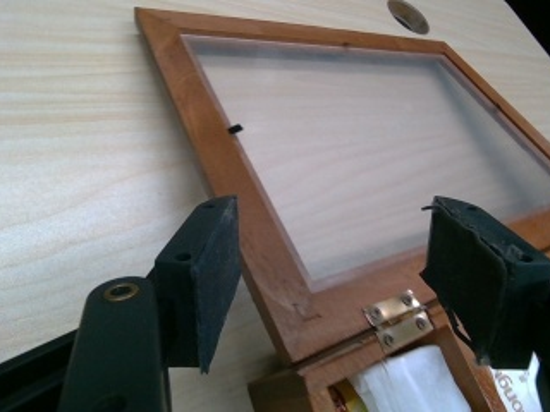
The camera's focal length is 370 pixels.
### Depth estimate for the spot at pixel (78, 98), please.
Around 18.0 centimeters

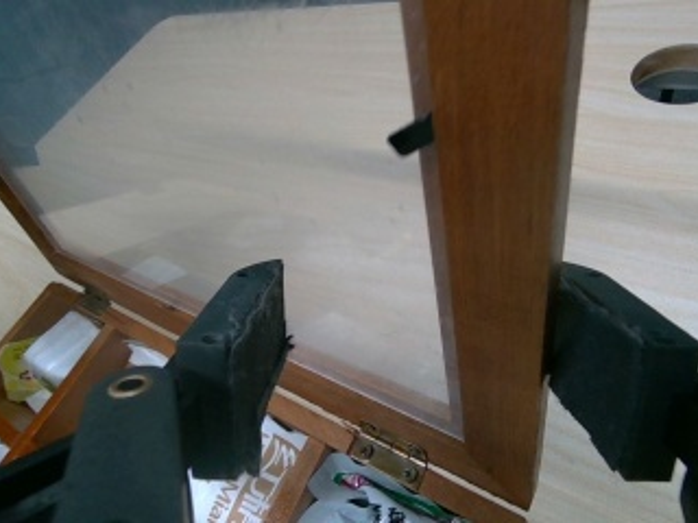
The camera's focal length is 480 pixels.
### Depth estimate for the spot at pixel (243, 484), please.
Around 17.1 centimeters

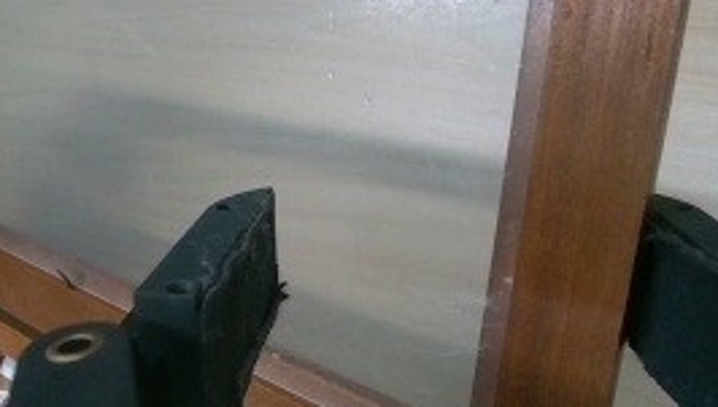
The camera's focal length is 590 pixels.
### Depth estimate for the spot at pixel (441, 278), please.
Around 18.7 centimeters

